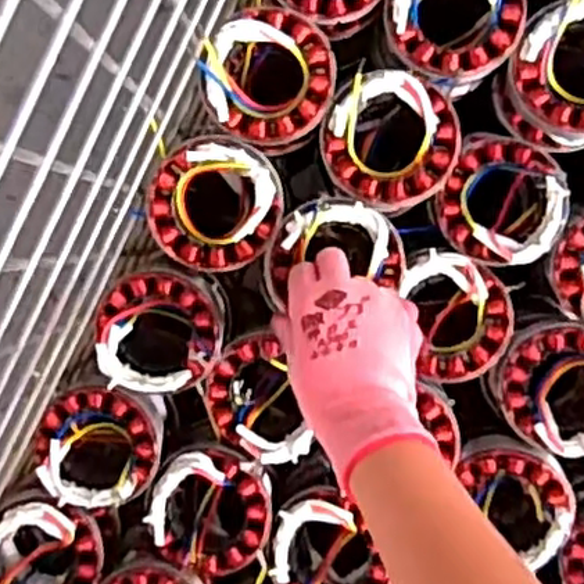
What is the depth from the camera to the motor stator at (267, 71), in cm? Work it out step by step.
Edge pixels: (270, 5), (270, 154)
Real span across the view ≈ 10.0 cm
Span in pixels = 154 - 5 = 149 px
Focal length ≈ 880 px
Depth = focal length × real span / span in pixels = 880 × 10.0 / 149 = 59.1 cm
